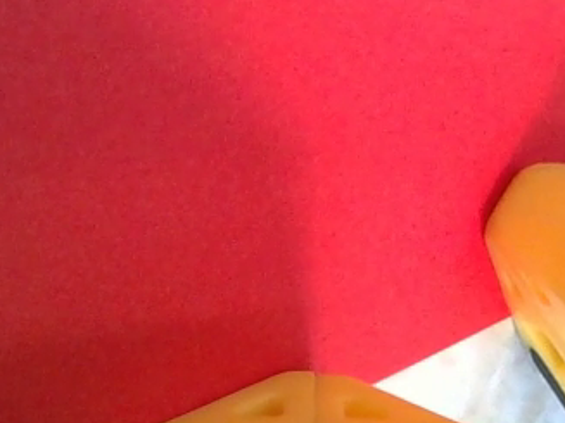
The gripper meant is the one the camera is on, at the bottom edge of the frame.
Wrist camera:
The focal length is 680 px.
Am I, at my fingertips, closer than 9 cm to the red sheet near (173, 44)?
yes
